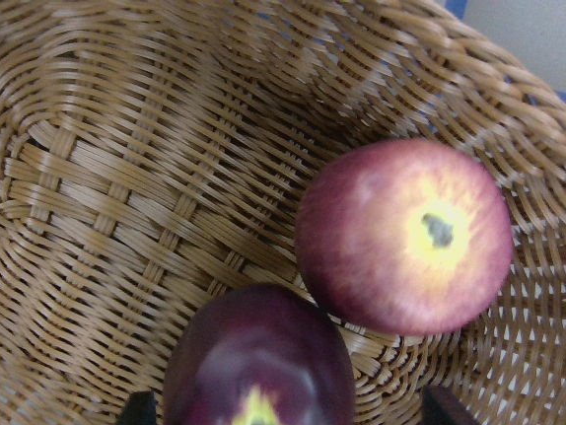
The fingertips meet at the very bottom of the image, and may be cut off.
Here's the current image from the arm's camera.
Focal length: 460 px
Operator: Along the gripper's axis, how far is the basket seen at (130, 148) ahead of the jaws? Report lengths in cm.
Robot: ~6cm.
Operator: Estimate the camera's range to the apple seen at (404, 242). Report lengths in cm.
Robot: ~15cm.
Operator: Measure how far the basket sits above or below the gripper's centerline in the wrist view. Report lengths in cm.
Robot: 9cm up.
